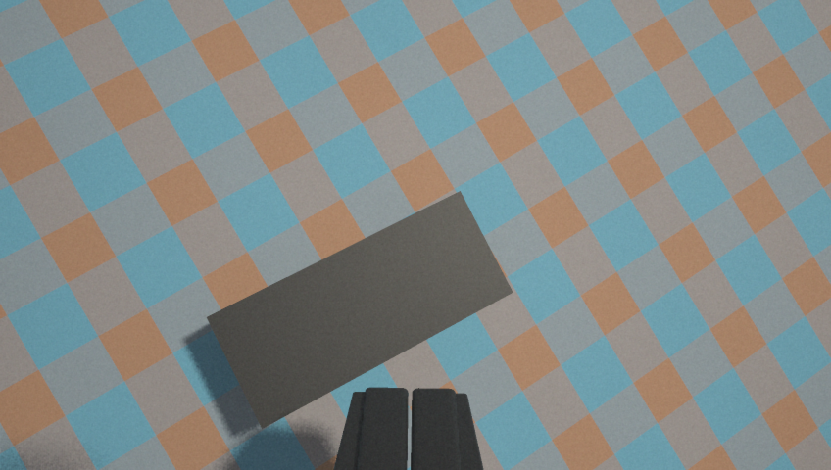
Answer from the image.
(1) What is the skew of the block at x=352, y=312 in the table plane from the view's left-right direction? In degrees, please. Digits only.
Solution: 28
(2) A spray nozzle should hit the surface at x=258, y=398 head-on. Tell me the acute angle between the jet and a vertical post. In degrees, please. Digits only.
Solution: 0
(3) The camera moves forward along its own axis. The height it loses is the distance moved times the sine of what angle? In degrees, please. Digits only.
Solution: 79
